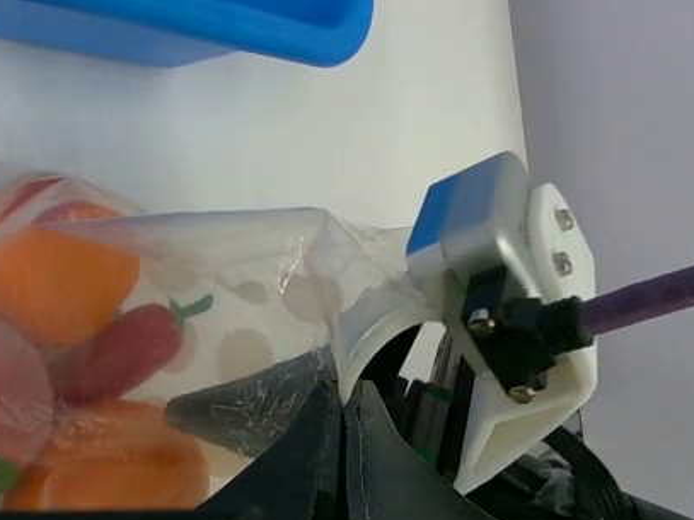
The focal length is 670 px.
1. Relative to the camera, is point (348, 145) farther off than point (676, 358)? Answer in JSON.
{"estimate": false}
2. Give me the depth of point (648, 369). Use cm. No need to be exact. Answer in JSON.
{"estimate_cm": 69}
3. the depth at point (275, 196) in cm? No need to be exact. Answer in JSON.
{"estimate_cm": 45}
